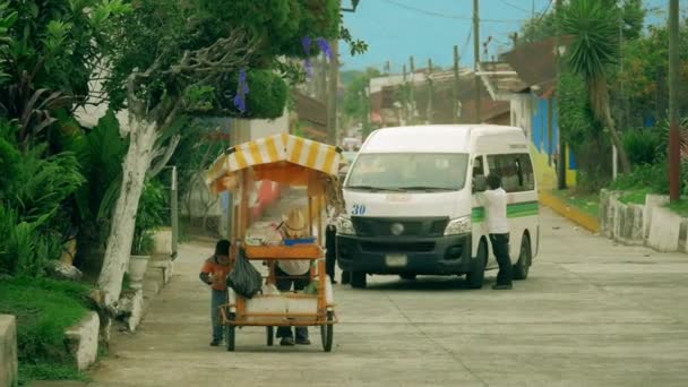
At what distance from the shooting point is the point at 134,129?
1560 centimetres

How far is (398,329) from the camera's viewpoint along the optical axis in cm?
1666

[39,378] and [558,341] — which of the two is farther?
[558,341]

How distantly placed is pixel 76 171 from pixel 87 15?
1618 mm

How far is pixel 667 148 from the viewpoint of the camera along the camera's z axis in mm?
34469

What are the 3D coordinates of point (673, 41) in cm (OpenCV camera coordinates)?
(655, -302, 3012)

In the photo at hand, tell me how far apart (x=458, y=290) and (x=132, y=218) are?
7.33 meters

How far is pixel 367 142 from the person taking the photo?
22703 mm

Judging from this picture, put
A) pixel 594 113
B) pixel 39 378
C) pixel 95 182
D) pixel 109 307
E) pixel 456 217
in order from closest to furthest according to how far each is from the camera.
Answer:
pixel 39 378, pixel 109 307, pixel 95 182, pixel 456 217, pixel 594 113

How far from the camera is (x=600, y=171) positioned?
46188mm

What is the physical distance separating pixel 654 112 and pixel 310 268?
95.2 feet

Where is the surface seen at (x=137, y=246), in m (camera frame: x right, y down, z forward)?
(-2.73, 0.70, 20.06)

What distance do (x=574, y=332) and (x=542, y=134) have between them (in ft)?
158

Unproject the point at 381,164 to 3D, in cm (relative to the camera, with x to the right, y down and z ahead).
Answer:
(55, -42, 2192)

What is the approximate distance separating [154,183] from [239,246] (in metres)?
7.39

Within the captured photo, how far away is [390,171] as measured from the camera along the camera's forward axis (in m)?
21.8

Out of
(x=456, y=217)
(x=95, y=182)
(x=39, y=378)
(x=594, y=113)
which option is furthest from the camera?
(x=594, y=113)

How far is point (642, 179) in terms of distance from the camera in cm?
3522

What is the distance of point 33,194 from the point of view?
14773mm

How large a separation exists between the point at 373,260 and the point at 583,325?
4706 millimetres

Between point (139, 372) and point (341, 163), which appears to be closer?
point (139, 372)

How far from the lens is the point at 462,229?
2094 cm

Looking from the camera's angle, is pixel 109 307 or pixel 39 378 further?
pixel 109 307
